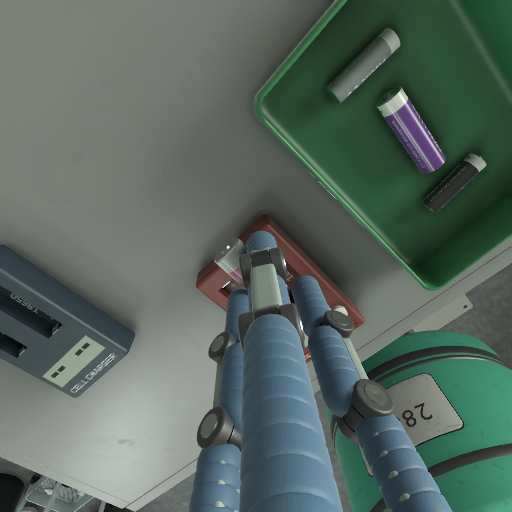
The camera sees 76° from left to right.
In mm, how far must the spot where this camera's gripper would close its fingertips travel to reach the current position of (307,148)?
124

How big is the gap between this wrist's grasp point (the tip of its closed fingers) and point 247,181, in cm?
11.2

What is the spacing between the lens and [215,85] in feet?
0.738

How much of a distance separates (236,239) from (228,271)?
0.058 feet

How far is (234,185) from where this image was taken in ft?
0.843

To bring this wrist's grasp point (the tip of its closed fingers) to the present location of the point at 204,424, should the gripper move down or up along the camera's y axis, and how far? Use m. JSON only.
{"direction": "down", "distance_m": 0.044}

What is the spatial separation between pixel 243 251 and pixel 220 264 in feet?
0.046

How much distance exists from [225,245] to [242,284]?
23 mm

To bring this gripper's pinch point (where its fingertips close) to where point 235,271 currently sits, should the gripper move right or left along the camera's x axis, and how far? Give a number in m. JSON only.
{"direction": "left", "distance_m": 0.019}

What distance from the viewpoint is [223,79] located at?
224 millimetres

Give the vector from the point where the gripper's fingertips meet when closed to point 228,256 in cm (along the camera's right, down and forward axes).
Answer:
(-2.2, -1.8, -0.5)

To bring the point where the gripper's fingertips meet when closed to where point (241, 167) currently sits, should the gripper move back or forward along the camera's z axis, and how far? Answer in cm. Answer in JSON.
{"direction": "forward", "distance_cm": 7.6}

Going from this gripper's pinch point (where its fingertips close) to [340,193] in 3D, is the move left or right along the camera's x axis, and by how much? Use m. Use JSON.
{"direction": "right", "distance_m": 0.059}

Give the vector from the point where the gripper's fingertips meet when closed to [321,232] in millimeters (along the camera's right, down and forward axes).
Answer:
(48, -38, 105)

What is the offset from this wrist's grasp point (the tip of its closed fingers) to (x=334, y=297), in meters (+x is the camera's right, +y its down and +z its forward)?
(0.059, 0.017, 0.104)

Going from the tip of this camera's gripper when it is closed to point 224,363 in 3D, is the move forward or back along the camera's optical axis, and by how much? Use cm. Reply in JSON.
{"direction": "back", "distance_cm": 3.2}

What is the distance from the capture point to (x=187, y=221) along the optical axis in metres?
0.268

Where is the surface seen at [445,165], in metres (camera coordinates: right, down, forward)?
(0.148, -0.071, 0.257)

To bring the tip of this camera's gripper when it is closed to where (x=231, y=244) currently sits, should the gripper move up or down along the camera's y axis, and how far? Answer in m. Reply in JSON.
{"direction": "up", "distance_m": 0.024}

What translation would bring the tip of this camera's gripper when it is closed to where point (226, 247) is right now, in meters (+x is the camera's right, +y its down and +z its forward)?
(-0.024, -0.022, -0.001)
